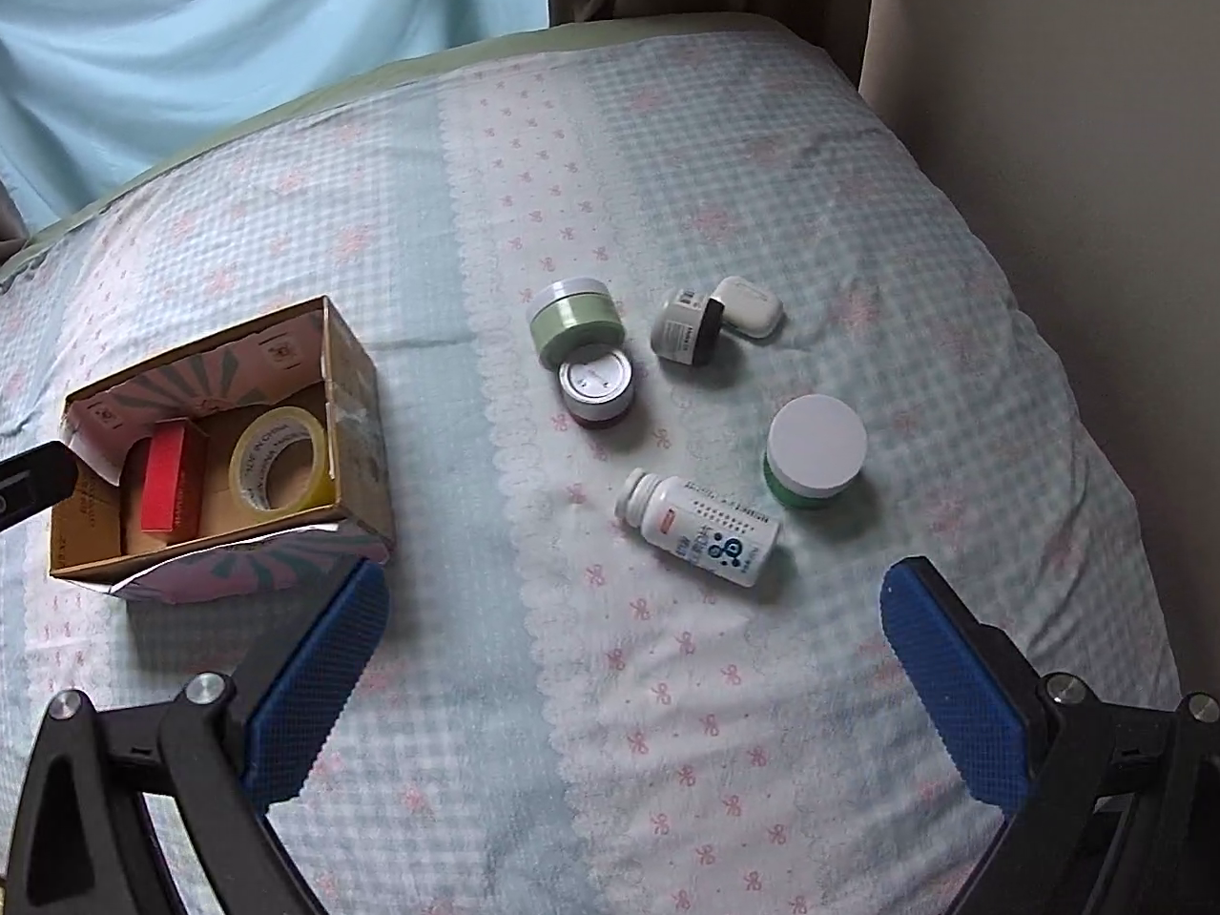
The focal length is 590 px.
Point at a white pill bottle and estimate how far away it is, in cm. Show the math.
Location: (698, 529)
Edge pixels: (620, 495), (769, 557)
Span in pixels = √((769 - 620)² + (557 - 495)²) = 161 px
Physical span ≈ 10.5 cm
Distance = focal length · physical span / span in pixels = 590 · 10.5 / 161 = 38.5 cm
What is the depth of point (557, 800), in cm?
30.9
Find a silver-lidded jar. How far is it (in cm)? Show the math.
Location: (598, 390)
Edge pixels: (596, 343), (596, 426)
Span in pixels = 426 - 343 = 83 px
Physical span ≈ 6.0 cm
Distance = focal length · physical span / span in pixels = 590 · 6.0 / 83 = 42.7 cm
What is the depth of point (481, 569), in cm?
39.0
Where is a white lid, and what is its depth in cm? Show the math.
Location: (816, 450)
Edge pixels: (815, 394), (815, 508)
Span in pixels = 508 - 394 = 114 px
Physical span ≈ 7.7 cm
Distance = focal length · physical span / span in pixels = 590 · 7.7 / 114 = 39.9 cm
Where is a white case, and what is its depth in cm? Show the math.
Location: (749, 307)
Edge pixels: (713, 292), (780, 325)
Span in pixels = √((780 - 713)² + (325 - 292)²) = 75 px
Physical span ≈ 6.1 cm
Distance = focal length · physical span / span in pixels = 590 · 6.1 / 75 = 48.0 cm
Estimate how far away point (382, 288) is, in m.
0.498
